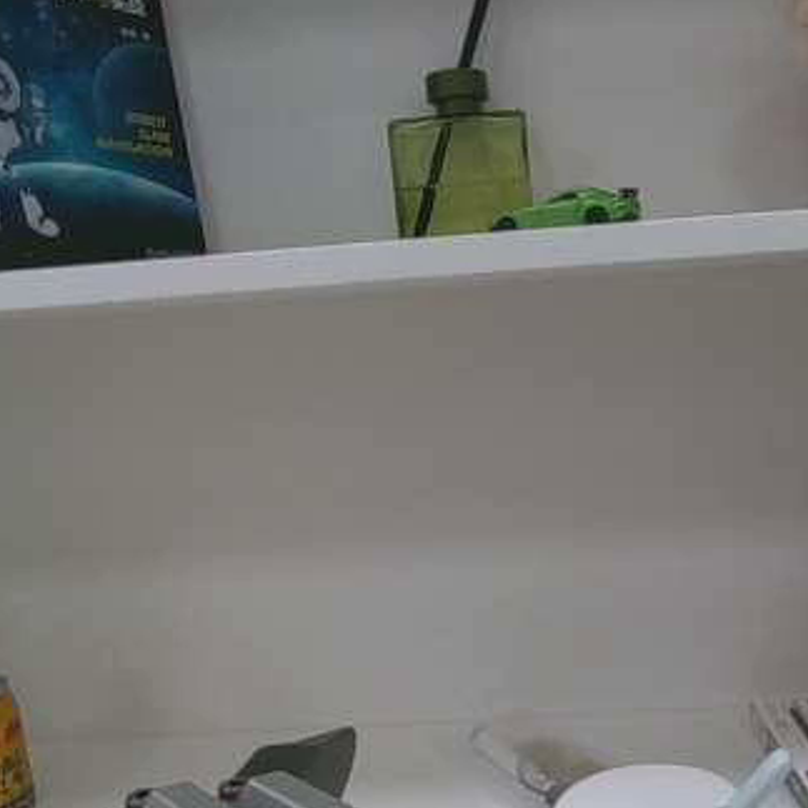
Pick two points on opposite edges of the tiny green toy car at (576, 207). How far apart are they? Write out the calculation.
Actual size ≈ 6.6 cm
Endpoints: (515, 212), (640, 202)
Size in pixels = sqrt((640 - 515)^2 + (212 - 202)^2) = 125 px
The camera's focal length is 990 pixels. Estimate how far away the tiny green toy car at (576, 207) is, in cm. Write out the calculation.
Depth = focal length * actual size / size in pixels = 990 * 6.6 / 125 = 52.3 cm
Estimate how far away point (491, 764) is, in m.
0.688
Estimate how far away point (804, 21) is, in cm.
55.6
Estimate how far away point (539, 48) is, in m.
0.656
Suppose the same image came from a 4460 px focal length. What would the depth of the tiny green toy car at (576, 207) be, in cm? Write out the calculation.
Depth = focal length * actual size / size in pixels = 4460 * 6.6 / 125 = 235.5 cm
